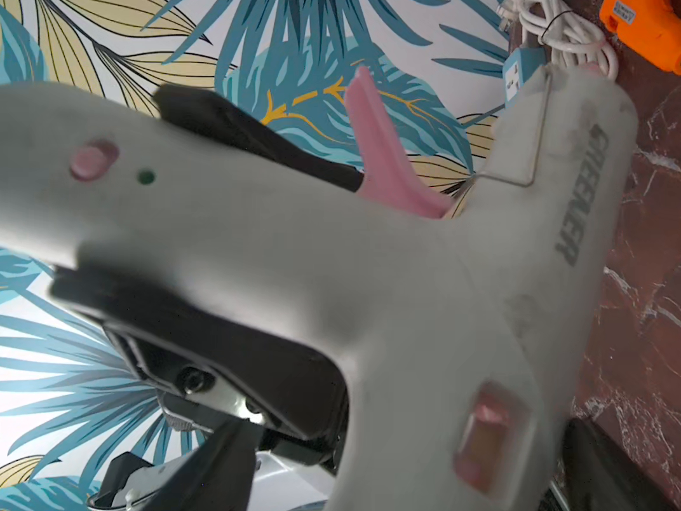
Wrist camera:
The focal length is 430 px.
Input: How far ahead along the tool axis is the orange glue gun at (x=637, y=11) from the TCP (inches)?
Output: 10.8 inches
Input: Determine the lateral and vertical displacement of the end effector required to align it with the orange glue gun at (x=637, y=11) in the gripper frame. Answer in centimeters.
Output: 16.8 centimeters right / 6.2 centimeters up
